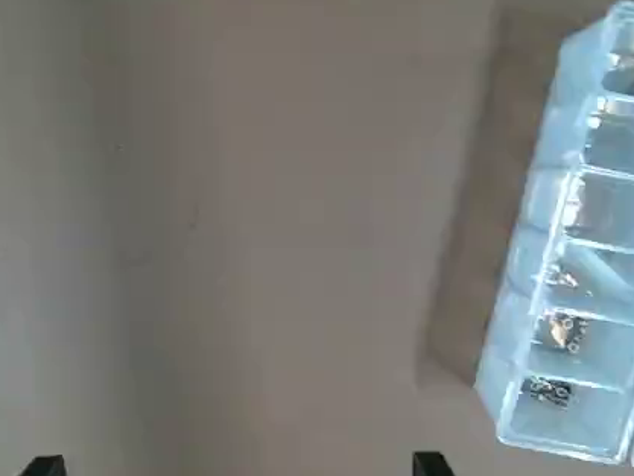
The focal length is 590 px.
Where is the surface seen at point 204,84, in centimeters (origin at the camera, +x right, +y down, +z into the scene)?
(-10.5, -14.2, 54.2)

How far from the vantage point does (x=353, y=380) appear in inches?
23.09

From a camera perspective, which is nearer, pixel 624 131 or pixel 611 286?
pixel 611 286

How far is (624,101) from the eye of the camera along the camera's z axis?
0.464m

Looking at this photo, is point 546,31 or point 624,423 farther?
point 546,31

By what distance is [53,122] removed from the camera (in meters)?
0.543

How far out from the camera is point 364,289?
1.880 feet

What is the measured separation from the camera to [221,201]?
558mm

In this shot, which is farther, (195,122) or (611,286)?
(195,122)

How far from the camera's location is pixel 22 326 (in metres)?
0.571

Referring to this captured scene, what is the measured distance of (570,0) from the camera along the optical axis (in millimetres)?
539

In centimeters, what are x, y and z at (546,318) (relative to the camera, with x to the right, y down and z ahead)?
(21.1, 7.5, 55.6)

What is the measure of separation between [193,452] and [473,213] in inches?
14.47

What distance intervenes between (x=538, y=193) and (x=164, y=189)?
33.8 cm

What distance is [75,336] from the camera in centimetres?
57.4

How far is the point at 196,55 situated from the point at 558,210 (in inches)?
13.35

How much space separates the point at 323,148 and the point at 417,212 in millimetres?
107

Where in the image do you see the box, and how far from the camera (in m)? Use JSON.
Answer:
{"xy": [619, 301], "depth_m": 0.482}
